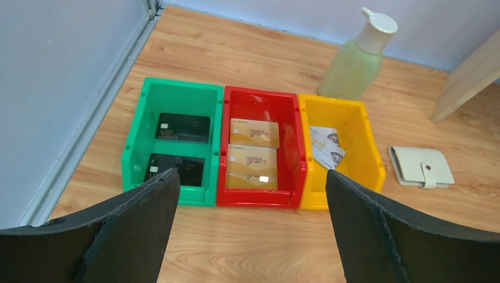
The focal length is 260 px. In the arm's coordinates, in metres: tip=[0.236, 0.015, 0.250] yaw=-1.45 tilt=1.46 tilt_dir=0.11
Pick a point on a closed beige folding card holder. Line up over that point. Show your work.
Closed beige folding card holder: pixel (420, 167)
Spot straight below the gripper: (225, 250)
Gap right in the picture ≈ 0.344 m
Gap up in the picture ≈ 0.151 m
Picture right, in the arm's axes = (cos(yaw), sin(yaw)) = (cos(-1.45), sin(-1.45)) = (0.121, -0.993)
Picture up, in the arm's axes = (-sin(yaw), cos(yaw)) = (0.993, 0.121)
Move = gap right * picture right + gap up * picture up = 0.344 * (0.121, -0.993) + 0.151 * (0.993, 0.121) = (0.192, -0.323) m
Goal = tip + move = (0.236, 0.015) + (0.192, -0.323) = (0.428, -0.308) m
Length of the move = sqrt(0.192^2 + (-0.323)^2) = 0.376 m
Already lined up (within 0.02 m)? 0.376 >= 0.02, so no
